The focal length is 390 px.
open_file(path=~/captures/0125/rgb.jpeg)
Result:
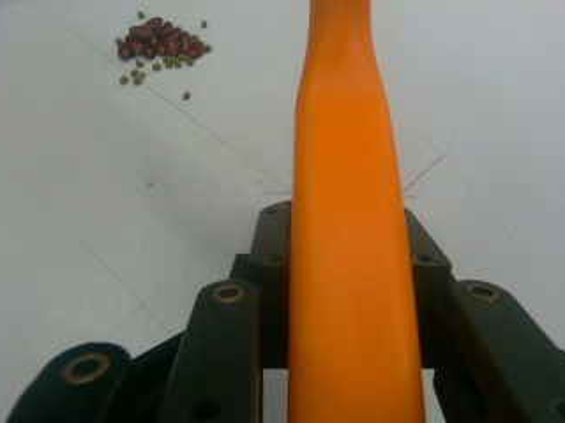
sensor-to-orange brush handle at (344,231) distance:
7.7 centimetres
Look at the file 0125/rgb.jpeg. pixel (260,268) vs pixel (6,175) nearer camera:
Pixel (260,268)
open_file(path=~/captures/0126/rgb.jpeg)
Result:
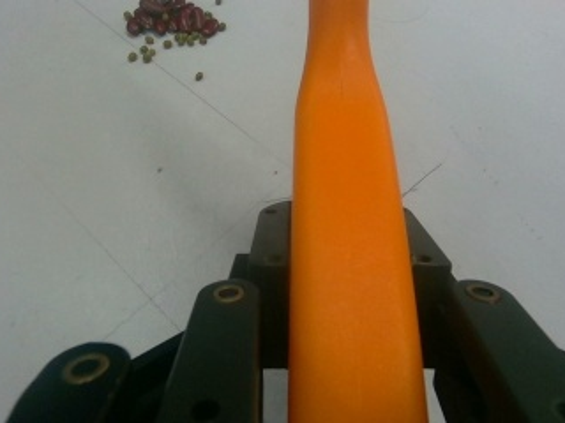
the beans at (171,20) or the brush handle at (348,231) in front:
The brush handle
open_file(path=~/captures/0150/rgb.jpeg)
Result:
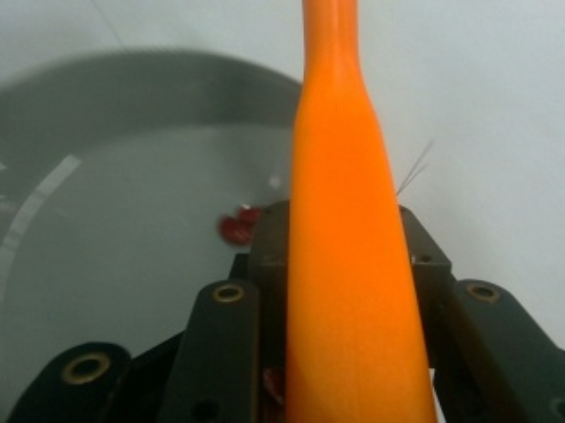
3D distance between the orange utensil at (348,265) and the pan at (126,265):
11.9 centimetres
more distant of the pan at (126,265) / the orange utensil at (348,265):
The pan
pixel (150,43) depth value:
23.7 centimetres
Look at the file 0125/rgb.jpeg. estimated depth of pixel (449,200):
21.0 centimetres
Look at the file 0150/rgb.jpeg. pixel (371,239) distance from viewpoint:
7.6 centimetres
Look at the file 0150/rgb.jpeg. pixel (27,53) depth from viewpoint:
23.7 centimetres
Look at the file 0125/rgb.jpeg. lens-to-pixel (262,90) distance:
25.0 centimetres
